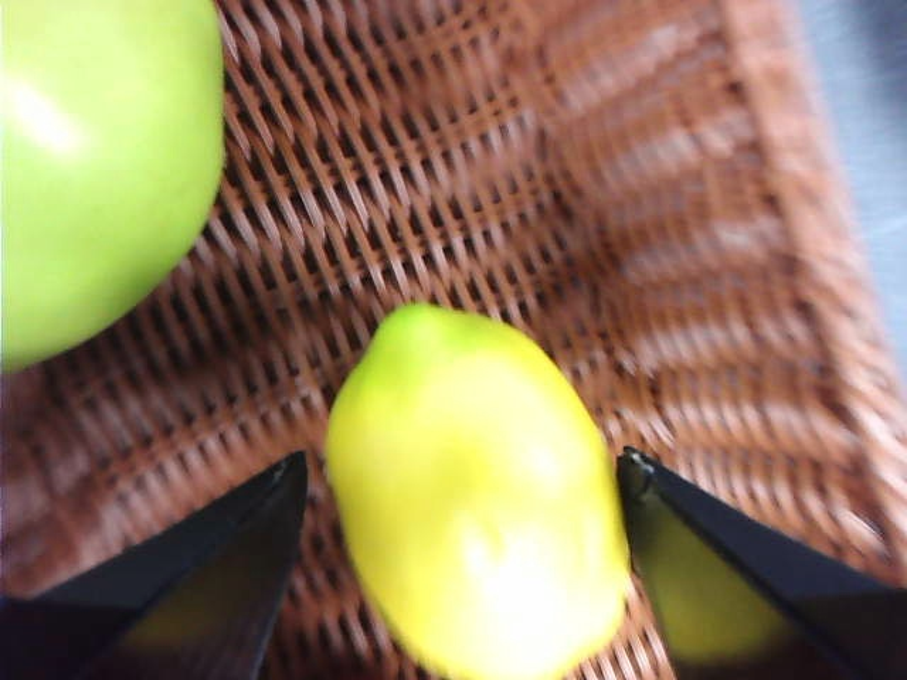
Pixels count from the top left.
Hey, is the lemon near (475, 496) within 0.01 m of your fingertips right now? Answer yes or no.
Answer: No.
